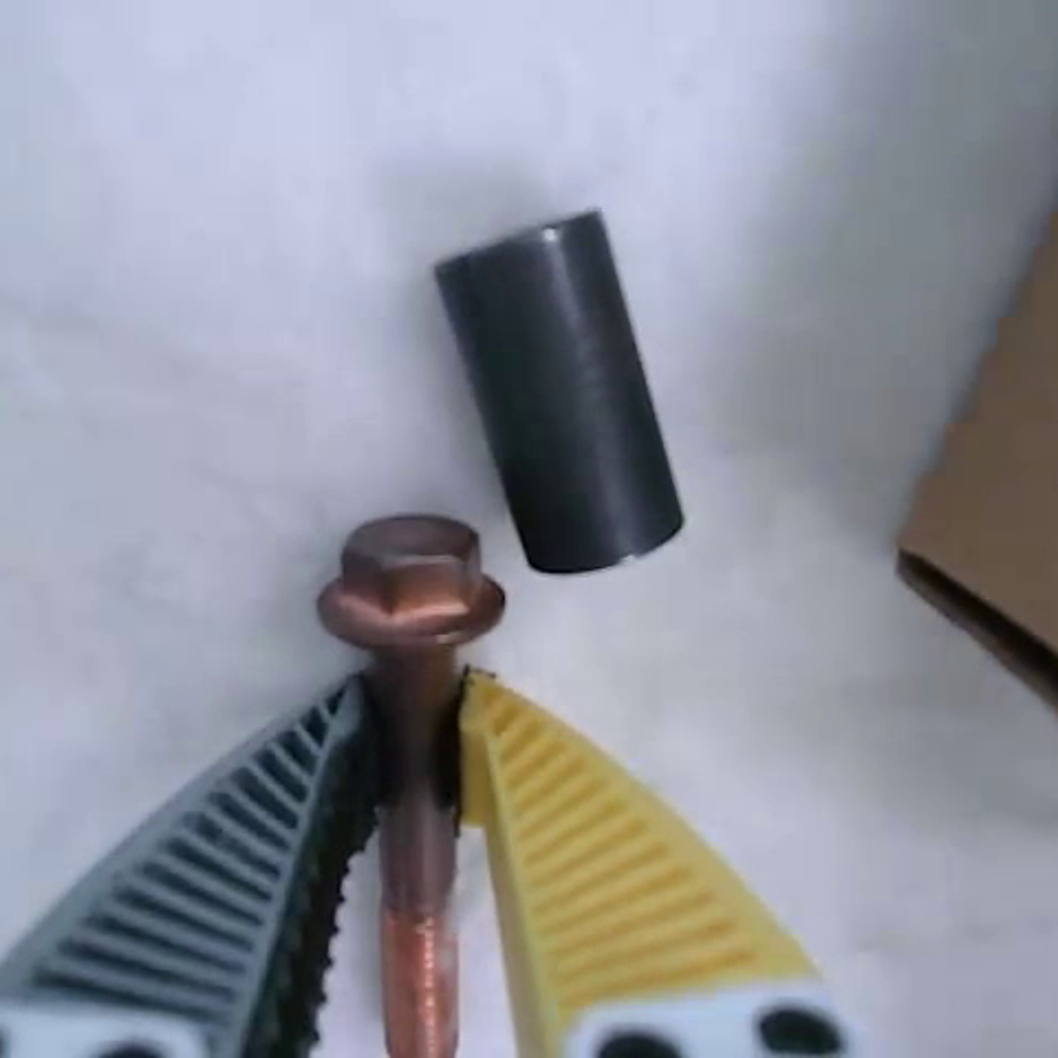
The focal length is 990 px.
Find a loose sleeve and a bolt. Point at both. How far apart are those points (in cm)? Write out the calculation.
Loose sleeve: at (563, 391), depth ≈ 11.3 cm
Bolt: at (411, 598), depth ≈ 11.3 cm
Gap across the image ≈ 2.9 cm
Depth gap = 11.3 - 11.3 = 0.0 cm
Distance = √(gap across the image² + depth gap²) = √(2.9² + 0.0²) = 2.9 cm
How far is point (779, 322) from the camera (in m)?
0.129
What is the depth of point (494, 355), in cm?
11.2
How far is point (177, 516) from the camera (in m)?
0.136
